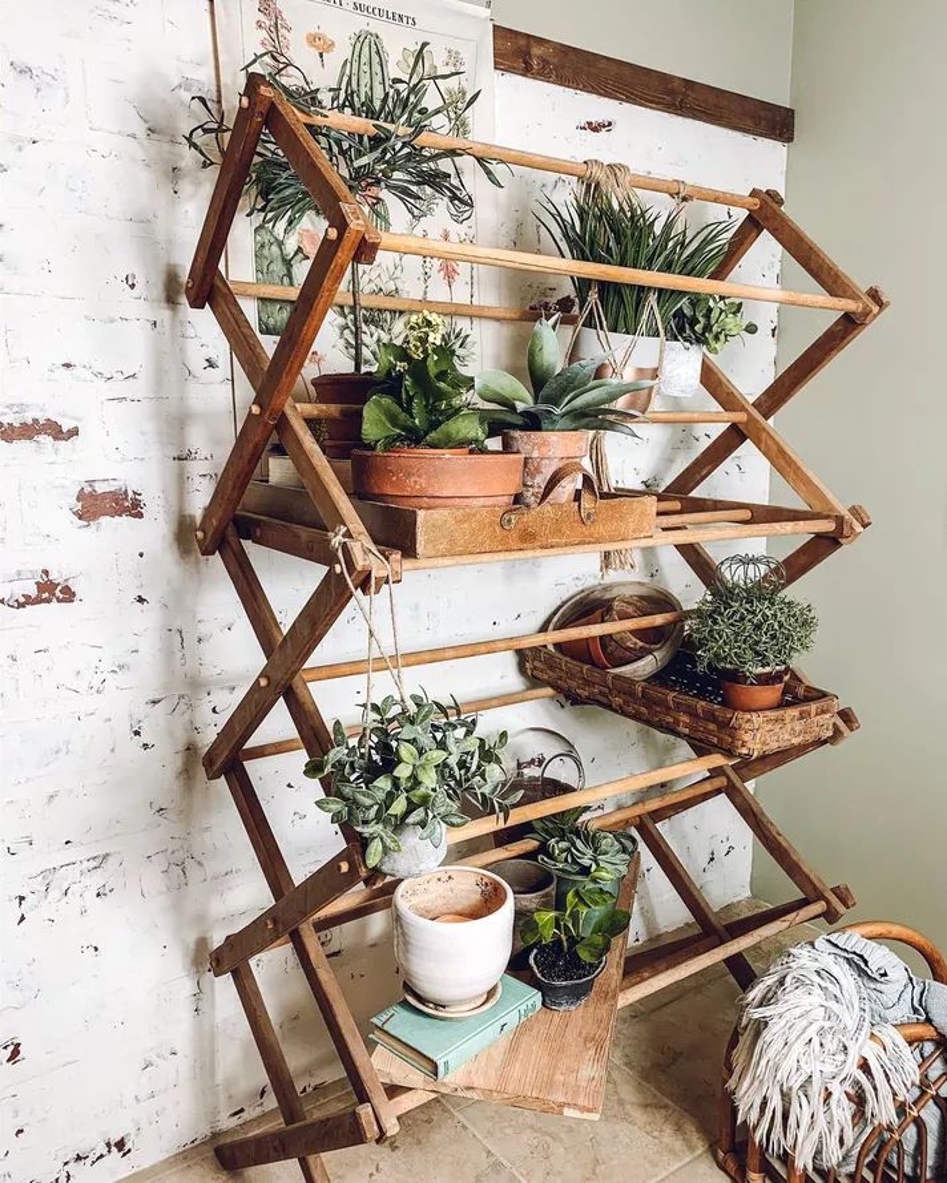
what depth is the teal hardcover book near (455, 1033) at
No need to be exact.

176 centimeters

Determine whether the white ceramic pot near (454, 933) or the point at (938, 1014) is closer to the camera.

the white ceramic pot near (454, 933)

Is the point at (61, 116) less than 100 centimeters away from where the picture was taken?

no

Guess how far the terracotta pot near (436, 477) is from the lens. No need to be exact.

167 centimeters

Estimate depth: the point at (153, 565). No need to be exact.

200 centimeters

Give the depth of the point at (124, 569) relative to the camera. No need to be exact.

198 centimeters

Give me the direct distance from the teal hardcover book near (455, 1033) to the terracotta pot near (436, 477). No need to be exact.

69 centimeters

